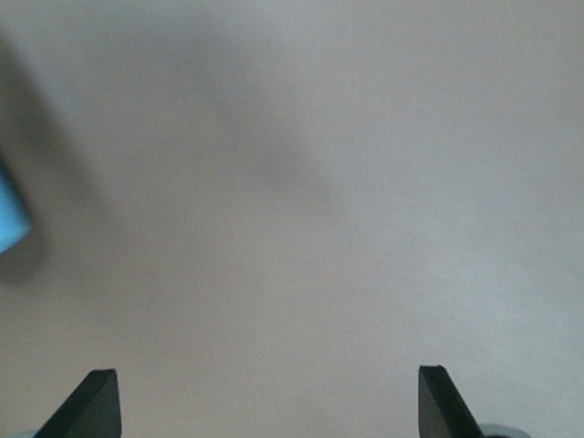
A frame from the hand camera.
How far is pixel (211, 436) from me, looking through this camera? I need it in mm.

Close to 398 millimetres.

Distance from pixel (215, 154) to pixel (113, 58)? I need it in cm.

My estimate is 10.0 centimetres.

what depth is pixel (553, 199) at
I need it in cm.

Looks like 35.1 centimetres.

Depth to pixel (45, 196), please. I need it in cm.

The depth is 37.8 centimetres.

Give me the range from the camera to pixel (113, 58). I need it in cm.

Estimated at 36.0 centimetres.

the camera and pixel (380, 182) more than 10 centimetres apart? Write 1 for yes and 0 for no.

1

